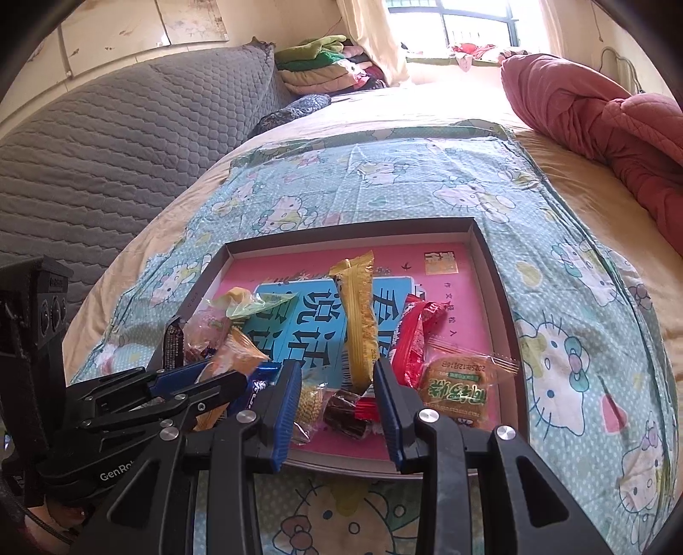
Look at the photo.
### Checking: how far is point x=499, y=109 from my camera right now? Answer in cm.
Point x=499, y=109 sits about 60.8 centimetres away.

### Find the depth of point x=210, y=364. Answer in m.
Somewhere near 0.163 metres.

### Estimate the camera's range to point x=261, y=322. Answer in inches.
It's 9.7 inches away.

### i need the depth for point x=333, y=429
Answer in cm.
Somewhere near 14.6 centimetres.

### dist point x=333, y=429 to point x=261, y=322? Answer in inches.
About 5.3 inches.

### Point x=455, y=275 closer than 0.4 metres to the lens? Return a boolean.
True

